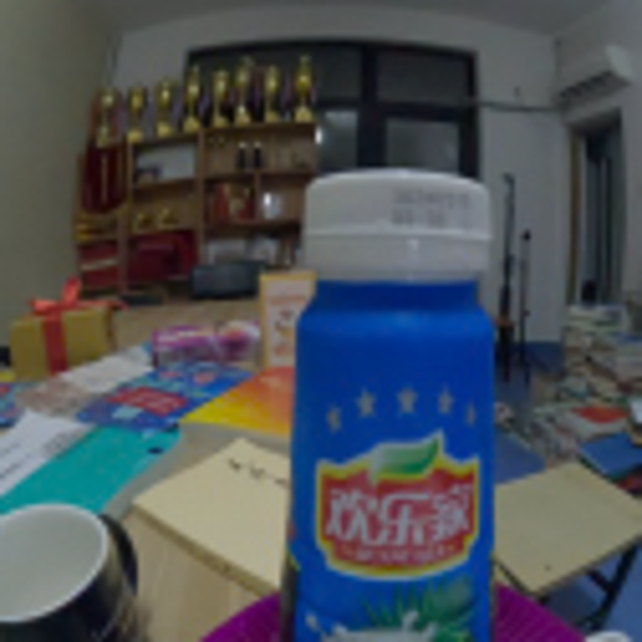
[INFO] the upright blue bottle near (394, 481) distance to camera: 0.08 metres
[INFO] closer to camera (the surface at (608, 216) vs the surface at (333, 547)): the surface at (333, 547)
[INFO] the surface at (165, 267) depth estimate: 3.17 metres
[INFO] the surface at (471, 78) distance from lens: 3.27 metres
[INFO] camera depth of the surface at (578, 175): 3.23 metres
